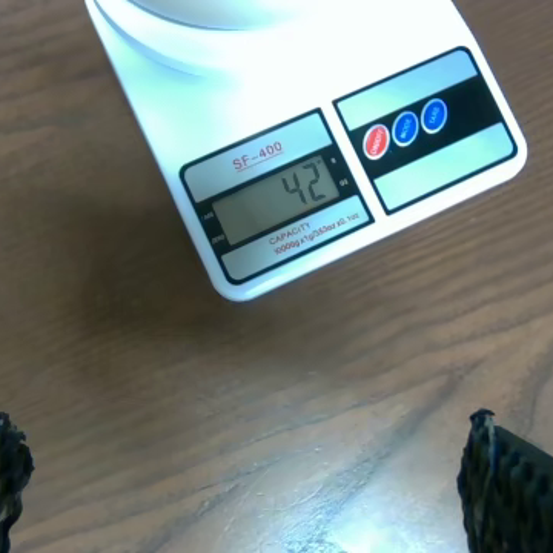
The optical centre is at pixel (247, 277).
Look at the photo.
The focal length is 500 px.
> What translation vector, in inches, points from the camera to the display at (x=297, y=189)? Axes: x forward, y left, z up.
(8.4, -0.8, 1.5)
